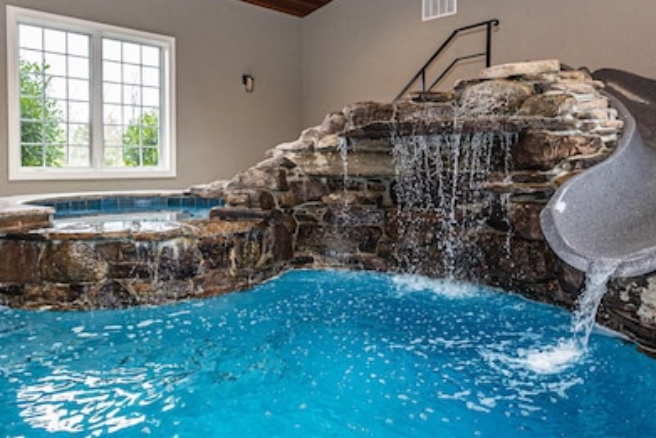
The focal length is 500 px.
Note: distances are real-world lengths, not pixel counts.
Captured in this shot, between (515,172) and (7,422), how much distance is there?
2930 mm

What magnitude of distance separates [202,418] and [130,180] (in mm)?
5287

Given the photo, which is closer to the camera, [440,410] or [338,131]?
[440,410]

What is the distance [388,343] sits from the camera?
2370mm

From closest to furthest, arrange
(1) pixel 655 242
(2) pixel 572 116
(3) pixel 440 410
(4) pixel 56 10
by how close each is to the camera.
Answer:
(3) pixel 440 410 → (1) pixel 655 242 → (2) pixel 572 116 → (4) pixel 56 10

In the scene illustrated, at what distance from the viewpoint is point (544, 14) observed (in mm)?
5209

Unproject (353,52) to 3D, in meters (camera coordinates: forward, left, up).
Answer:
(7.29, -0.38, 2.45)

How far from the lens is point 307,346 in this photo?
2360 millimetres

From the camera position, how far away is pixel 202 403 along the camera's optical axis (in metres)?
1.84

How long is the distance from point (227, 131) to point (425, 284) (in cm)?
463

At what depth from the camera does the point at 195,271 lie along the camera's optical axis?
10.5ft

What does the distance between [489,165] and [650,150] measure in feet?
3.32

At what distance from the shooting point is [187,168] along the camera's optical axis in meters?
6.90

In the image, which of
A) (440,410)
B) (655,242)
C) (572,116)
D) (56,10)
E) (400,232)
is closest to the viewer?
(440,410)

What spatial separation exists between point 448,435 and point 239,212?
2.36 metres

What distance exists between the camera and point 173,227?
3.20 meters

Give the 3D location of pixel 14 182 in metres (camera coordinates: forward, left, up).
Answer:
(5.59, 3.34, 0.40)

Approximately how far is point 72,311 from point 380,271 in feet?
6.91

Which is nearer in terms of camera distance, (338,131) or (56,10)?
(338,131)

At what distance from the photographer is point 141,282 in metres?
3.08

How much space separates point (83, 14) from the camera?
19.2 ft

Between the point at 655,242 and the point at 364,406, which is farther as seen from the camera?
the point at 655,242

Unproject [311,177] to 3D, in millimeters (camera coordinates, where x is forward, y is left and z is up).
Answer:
(4112, 128, 346)
